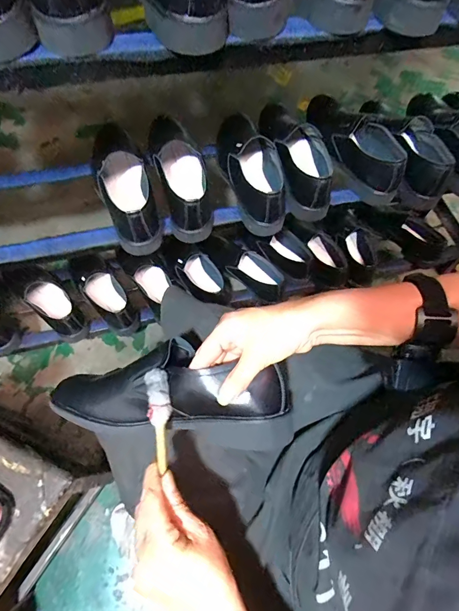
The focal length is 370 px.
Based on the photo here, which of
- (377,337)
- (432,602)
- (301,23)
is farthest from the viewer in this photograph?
(301,23)

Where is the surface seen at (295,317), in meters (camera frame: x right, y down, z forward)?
(0.059, 0.011, 0.327)

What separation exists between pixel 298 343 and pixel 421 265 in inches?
32.90

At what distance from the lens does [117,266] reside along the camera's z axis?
2.967 feet

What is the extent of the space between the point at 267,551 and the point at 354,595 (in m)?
0.165

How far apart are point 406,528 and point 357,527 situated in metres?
0.049

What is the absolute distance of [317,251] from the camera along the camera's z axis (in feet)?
3.328

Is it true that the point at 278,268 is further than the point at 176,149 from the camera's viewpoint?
Yes

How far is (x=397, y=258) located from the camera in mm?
1002

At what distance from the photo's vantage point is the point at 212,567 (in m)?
0.294

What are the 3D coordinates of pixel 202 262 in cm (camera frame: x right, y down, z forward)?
(-6.6, -10.6, 90.4)

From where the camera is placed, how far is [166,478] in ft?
1.085

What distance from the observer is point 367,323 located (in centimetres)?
33.3

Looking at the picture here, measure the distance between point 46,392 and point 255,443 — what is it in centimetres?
70.9

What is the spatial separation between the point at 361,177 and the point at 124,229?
0.446 metres

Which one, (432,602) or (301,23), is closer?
(432,602)

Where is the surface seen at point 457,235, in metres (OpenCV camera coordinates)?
(0.655, -0.201, 1.050)

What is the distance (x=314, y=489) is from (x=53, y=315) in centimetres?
71.4

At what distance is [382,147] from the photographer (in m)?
0.712

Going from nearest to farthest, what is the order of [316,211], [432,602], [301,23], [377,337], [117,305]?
[432,602], [377,337], [301,23], [316,211], [117,305]

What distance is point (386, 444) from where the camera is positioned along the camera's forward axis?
0.990 feet

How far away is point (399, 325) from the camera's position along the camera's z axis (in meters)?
0.331

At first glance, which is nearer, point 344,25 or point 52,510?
point 344,25
